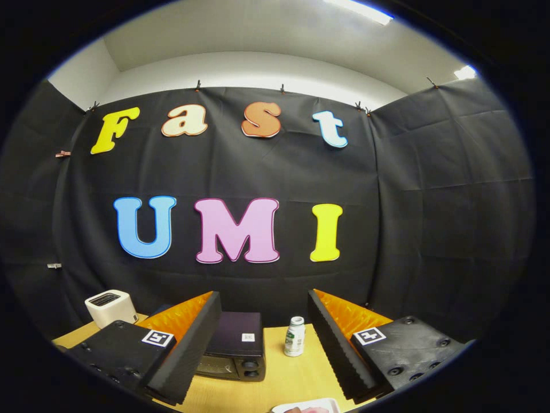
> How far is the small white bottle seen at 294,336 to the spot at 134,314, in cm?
70.1
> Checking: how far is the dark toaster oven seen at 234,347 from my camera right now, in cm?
29.5
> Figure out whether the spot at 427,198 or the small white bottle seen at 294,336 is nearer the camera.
small white bottle seen at 294,336
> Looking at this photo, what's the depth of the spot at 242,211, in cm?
79.7
